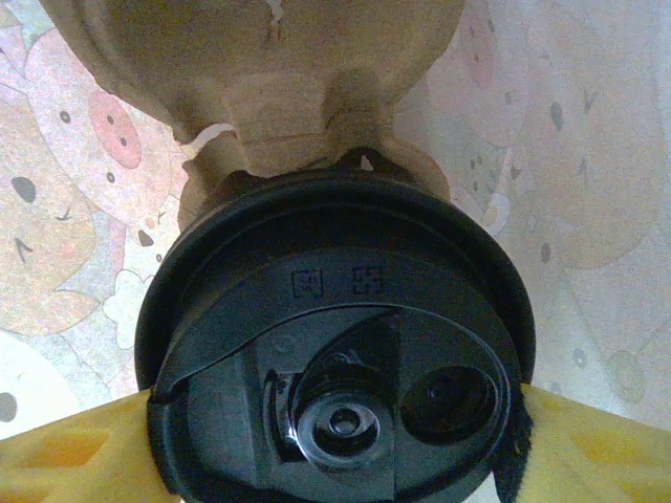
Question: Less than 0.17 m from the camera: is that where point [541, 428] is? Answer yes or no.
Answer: Yes

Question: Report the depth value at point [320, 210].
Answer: 0.082 m or so.

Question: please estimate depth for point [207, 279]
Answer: That's 0.080 m.

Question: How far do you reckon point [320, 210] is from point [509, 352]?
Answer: Close to 0.046 m.

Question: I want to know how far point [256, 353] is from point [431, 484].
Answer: 0.048 m

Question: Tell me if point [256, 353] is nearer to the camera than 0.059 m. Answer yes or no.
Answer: No

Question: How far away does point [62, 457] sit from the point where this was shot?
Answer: The depth is 0.069 m.

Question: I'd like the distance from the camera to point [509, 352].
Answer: Depth: 0.078 m.

